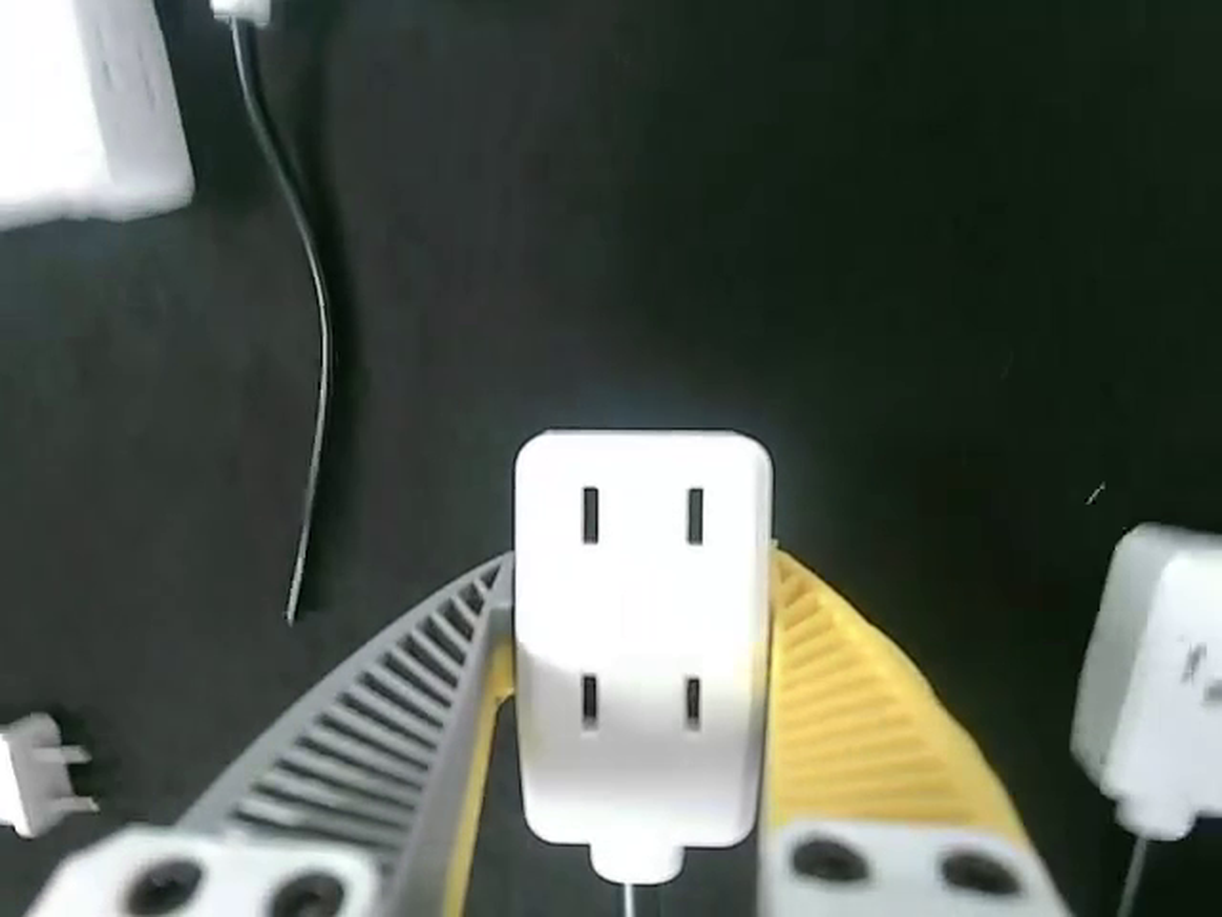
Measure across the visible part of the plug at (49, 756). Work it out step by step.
Real span ≈ 2.5 cm
Edges: (49, 717), (49, 828)
Span in the image = 828 - 717 = 111 px
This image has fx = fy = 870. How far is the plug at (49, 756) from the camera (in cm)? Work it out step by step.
Depth = focal length · real span / span in the image = 870 · 2.5 / 111 = 19.6 cm
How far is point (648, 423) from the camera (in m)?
0.18
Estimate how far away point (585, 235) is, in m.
0.17
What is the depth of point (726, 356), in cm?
17.5
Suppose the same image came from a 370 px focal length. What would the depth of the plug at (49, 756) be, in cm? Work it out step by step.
Depth = focal length · real span / span in the image = 370 · 2.5 / 111 = 8.3 cm
